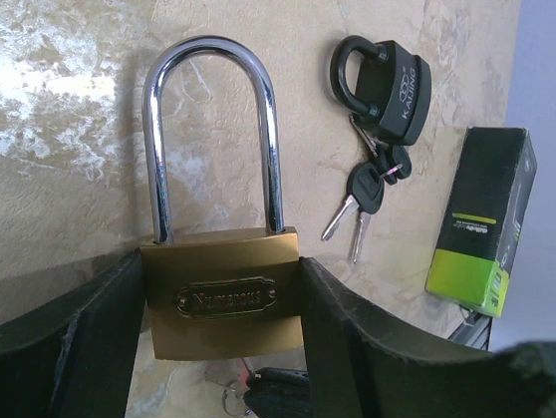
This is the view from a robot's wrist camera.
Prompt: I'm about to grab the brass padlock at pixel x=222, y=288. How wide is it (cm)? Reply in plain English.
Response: The brass padlock at pixel x=222, y=288 is approximately 4.6 centimetres in width.

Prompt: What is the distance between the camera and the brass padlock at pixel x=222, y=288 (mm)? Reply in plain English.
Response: In camera coordinates, the brass padlock at pixel x=222, y=288 has a depth of 136 millimetres.

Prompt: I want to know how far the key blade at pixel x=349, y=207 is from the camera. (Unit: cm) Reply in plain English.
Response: The range from the camera to the key blade at pixel x=349, y=207 is 25.3 centimetres.

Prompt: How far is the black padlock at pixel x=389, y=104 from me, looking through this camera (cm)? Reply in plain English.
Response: From where the picture was taken, the black padlock at pixel x=389, y=104 is about 22.9 centimetres away.

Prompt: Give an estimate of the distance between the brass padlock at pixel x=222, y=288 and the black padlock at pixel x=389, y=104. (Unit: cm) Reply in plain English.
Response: A straight line from the brass padlock at pixel x=222, y=288 to the black padlock at pixel x=389, y=104 would be 15.8 centimetres long.

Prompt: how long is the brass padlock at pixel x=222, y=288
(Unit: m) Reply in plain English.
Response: At its longest, the brass padlock at pixel x=222, y=288 measures roughly 0.114 metres.

